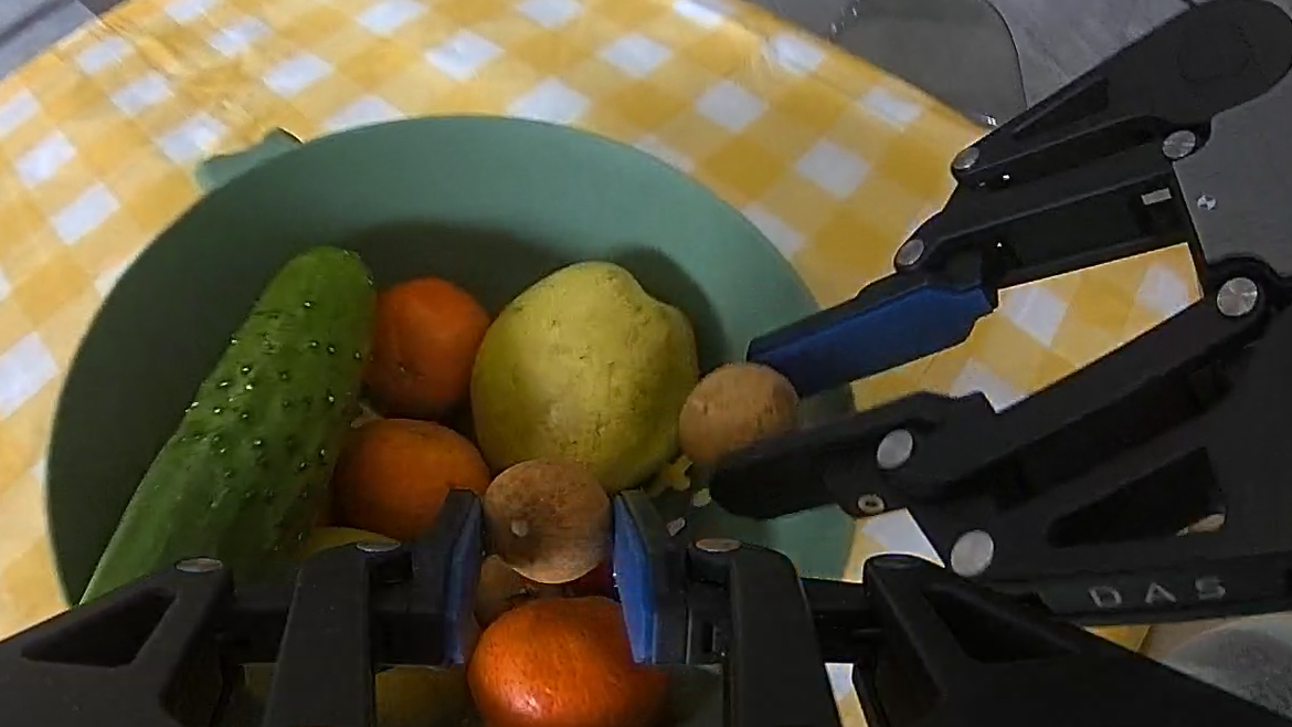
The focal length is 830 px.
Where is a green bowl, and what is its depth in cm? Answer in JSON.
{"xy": [487, 203], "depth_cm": 26.0}
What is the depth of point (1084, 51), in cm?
118.0
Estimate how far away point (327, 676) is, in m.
0.073
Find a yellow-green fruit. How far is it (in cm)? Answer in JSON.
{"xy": [585, 372], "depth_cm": 21.5}
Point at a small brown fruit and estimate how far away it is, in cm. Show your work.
Pixel: (745, 403)
Opposite edges: (678, 434), (789, 382)
Apparent span = √((789 − 678)² + (434 − 382)²) = 123 px
True span ≈ 2.6 cm
Distance from the camera = focal length × true span ÷ apparent span = 830 × 2.6 ÷ 123 = 17.5 cm
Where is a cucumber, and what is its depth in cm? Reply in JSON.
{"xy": [235, 487], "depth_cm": 15.8}
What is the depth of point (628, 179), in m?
0.239
